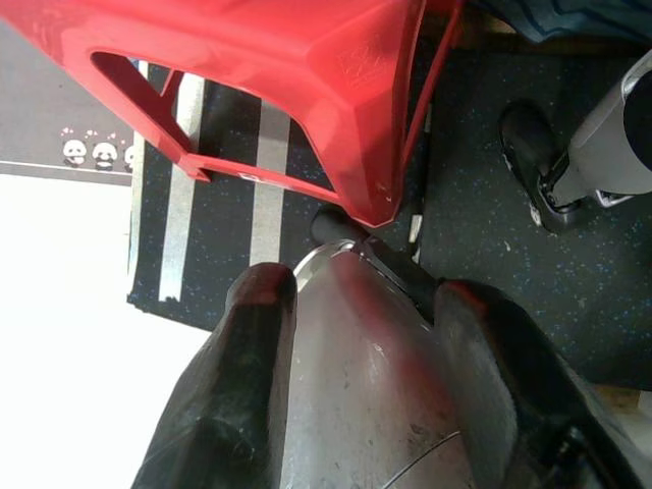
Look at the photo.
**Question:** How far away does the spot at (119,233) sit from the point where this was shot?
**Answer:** I'd estimate 70.3 cm.

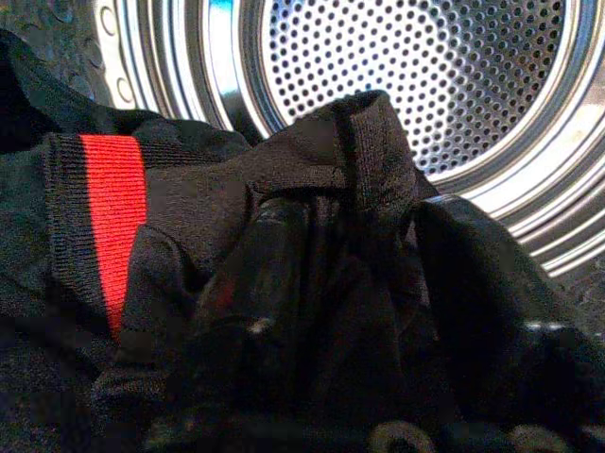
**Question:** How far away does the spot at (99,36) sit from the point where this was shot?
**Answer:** I'd estimate 37.6 cm.

